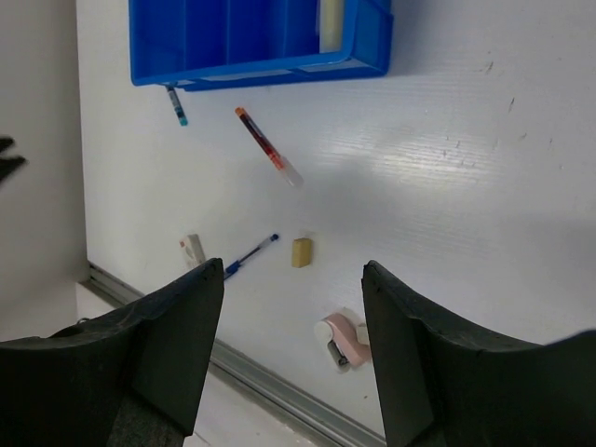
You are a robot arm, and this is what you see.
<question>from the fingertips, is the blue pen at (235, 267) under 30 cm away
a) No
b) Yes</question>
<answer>a)</answer>
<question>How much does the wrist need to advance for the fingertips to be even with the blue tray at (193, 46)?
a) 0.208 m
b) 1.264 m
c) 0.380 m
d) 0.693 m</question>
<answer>c)</answer>
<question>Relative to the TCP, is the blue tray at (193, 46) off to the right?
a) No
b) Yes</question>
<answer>a)</answer>
